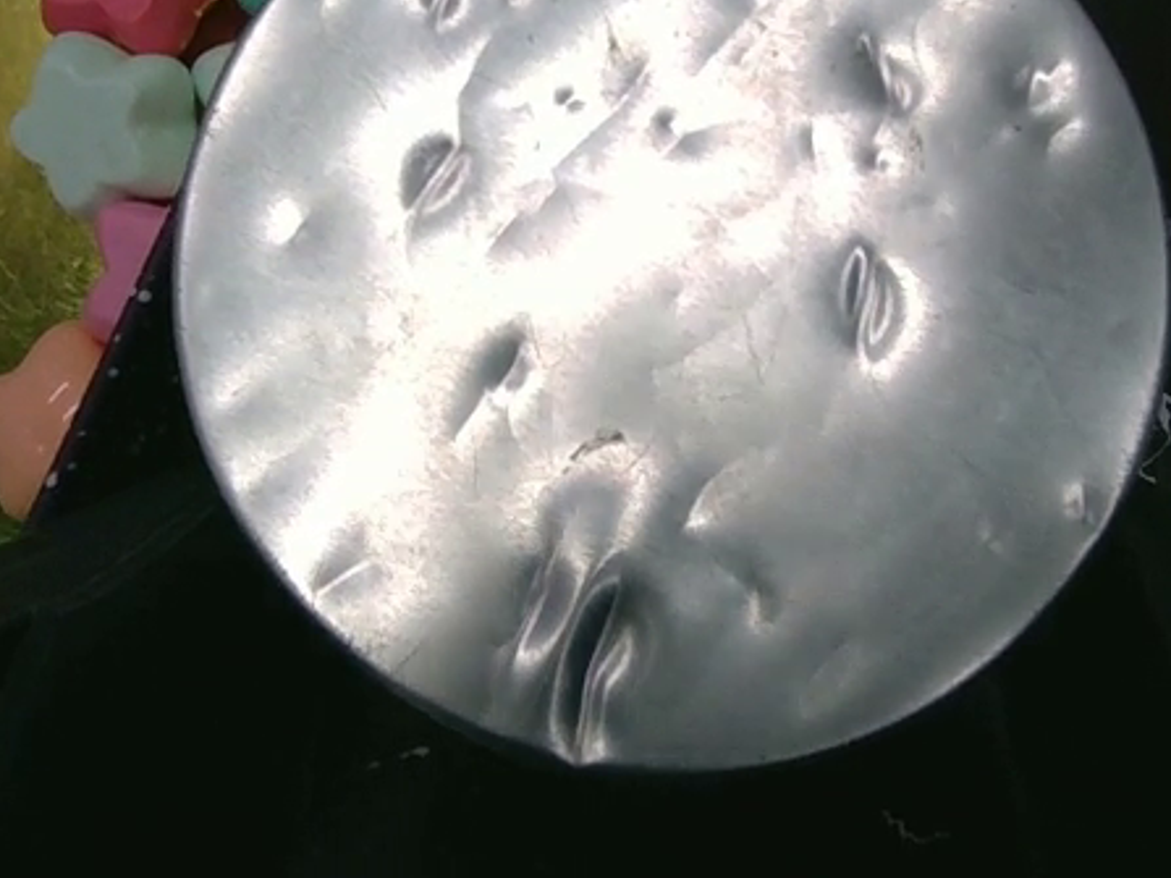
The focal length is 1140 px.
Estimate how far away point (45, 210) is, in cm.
15.0
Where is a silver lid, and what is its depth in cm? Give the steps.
Location: (674, 216)
Endpoints: (176, 284), (1167, 284)
Size in pixels = 1167 − 176 = 991 px
Physical size ≈ 7.3 cm
Depth = focal length × physical size / size in pixels = 1140 × 7.3 / 991 = 8.4 cm
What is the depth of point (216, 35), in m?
0.148
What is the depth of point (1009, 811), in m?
0.095
